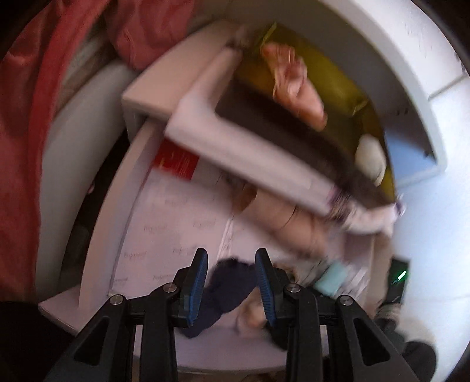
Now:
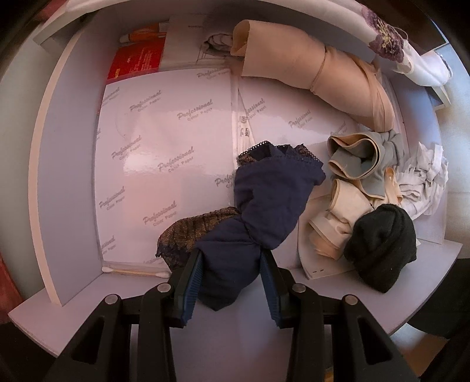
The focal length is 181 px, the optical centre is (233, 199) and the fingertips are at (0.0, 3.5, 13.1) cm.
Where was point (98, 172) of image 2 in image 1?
[129, 233]
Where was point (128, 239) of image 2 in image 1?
[137, 283]
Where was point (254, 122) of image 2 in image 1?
[234, 242]
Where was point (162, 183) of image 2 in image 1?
[170, 258]
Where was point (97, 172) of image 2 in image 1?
[129, 233]
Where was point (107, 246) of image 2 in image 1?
[119, 282]
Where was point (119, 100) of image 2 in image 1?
[159, 189]
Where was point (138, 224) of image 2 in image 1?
[148, 277]
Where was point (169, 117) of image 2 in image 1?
[186, 220]
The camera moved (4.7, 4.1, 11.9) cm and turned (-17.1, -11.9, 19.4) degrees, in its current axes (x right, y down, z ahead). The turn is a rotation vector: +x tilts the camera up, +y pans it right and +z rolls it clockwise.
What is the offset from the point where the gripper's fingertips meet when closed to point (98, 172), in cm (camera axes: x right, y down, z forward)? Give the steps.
Same point in image 1: (129, 233)
Lens distortion: too large to triangulate
Depth: about 13.8 cm
Right of the camera: about -13.1 cm
Down from the camera: about -2.6 cm
Offset = (right, down, depth) - fingertips = (-13.1, -2.6, 13.8) - (0.0, 3.5, 13.1) = (-13.1, -6.1, 0.7) cm
If I closed now, would that point be between the fingertips? no
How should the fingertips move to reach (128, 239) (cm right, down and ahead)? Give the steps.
Same point in image 1: (137, 283)
Lens distortion: noticeable, but triangulation still works here
Without the rotation = (137, 283) rotated by (17.1, 11.9, -19.4) degrees = (206, 238)
Parallax in x = 206 - 128 = 78 px
Pixels from centre = 206 - 233 = -27 px
Depth = (focal length * move right - pixels from centre * move ahead) / parallax = (181 * 4.7 - (-27) * 11.9) / 78 = (850.7 - (-321.3)) / 78 = 1172 / 78 = 15.0 cm
Right of the camera: about -10.1 cm
Down from the camera: about 3.8 cm
Offset = (right, down, depth) - fingertips = (-10.1, 3.8, 15.0) - (0.0, 3.5, 13.1) = (-10.1, 0.3, 1.9) cm
If I closed now, would that point be between the fingertips? no
